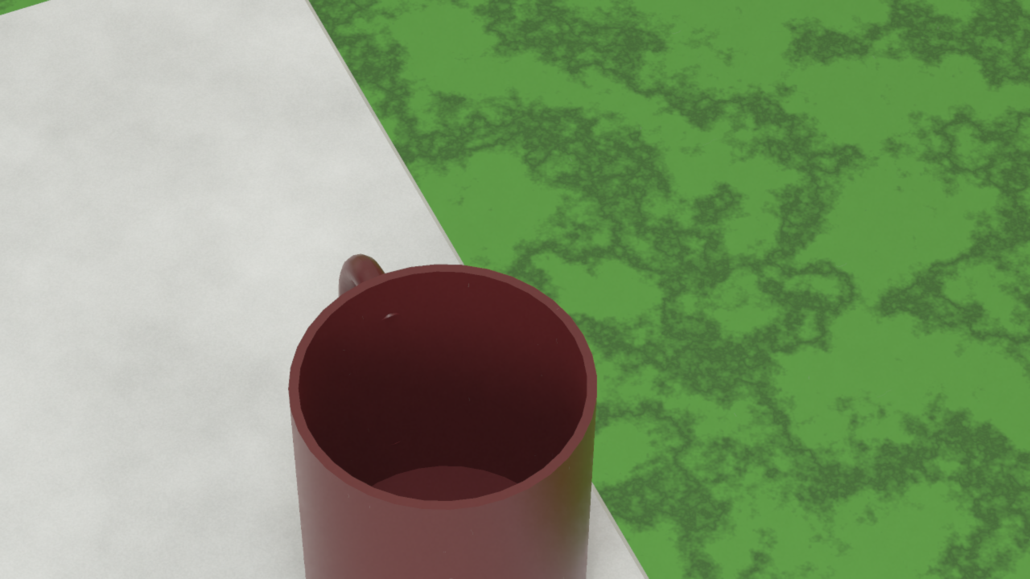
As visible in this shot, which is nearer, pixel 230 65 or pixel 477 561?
pixel 477 561

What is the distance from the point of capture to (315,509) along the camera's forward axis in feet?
2.539

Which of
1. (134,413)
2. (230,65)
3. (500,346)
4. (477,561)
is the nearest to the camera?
(477,561)

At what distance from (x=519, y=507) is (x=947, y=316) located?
113.6 centimetres

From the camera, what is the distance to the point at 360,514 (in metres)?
0.752

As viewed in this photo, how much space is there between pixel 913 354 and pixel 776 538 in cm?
18.9

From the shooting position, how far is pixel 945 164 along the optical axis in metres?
1.934

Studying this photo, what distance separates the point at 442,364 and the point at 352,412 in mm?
33

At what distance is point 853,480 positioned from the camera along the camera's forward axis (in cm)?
174.9

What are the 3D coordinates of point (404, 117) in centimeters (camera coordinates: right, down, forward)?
(-8.4, -13.0, 195.8)

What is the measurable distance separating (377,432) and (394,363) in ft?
0.109

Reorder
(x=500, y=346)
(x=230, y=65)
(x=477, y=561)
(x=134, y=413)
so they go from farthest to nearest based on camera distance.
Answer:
(x=230, y=65) → (x=134, y=413) → (x=500, y=346) → (x=477, y=561)

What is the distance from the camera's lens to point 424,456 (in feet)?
2.850

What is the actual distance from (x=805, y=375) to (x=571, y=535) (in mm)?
1034

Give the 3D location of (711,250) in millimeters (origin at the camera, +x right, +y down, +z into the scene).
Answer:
(143, -28, 1877)

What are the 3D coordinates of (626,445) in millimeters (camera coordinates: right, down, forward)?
(76, 106, 1766)

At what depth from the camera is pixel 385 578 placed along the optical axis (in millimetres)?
772

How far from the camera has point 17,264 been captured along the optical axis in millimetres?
934

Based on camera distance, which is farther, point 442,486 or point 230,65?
point 230,65

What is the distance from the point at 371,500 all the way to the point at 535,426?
0.108 metres

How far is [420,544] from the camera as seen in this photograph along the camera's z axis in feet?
2.470

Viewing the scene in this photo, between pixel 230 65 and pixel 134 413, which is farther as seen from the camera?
pixel 230 65

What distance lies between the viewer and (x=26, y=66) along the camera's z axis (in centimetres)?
99.7
